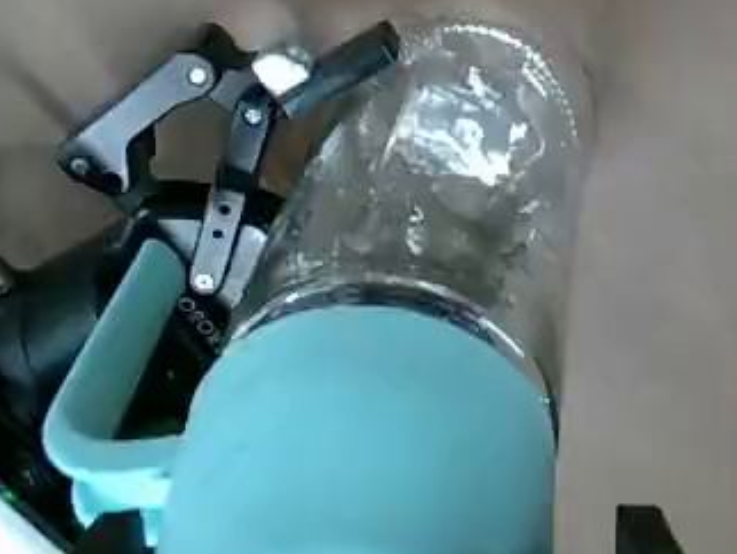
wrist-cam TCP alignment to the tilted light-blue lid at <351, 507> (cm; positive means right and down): [-0.2, -2.1]
